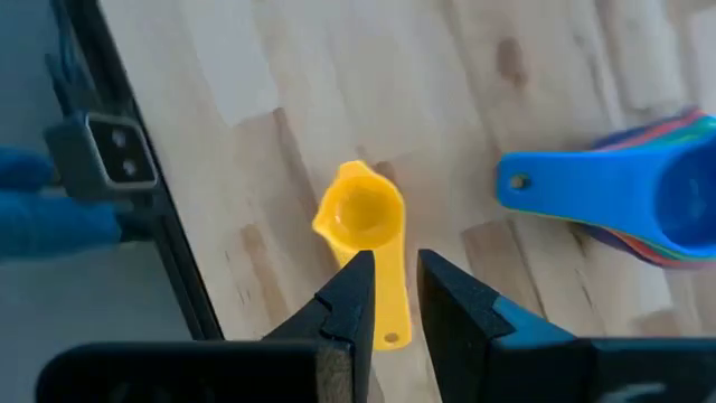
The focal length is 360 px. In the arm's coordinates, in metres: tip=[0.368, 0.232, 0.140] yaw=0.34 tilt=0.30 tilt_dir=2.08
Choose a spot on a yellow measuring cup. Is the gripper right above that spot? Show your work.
Yellow measuring cup: pixel (360, 215)
Spot straight below the gripper: (390, 218)
Error right in the image ≈ -0.020 m
Error up in the image ≈ 0.001 m
Image right, in the arm's axes = (cos(yaw), sin(yaw)) = (cos(0.34), sin(0.34)) = (0.943, 0.333)
Image up, in the arm's axes = (-sin(yaw), cos(yaw)) = (-0.333, 0.943)
Move = error right * image right + error up * image up = -0.020 * (0.943, 0.333) + 0.001 * (-0.333, 0.943) = (-0.019, -0.006) m
New position = tip + move = (0.368, 0.232) + (-0.019, -0.006) = (0.349, 0.226) m
Distance to move = sqrt((-0.019)^2 + (-0.006)^2) = 0.01992 m
Lined up (within 0.02 m)? 0.01992 < 0.02, so yes
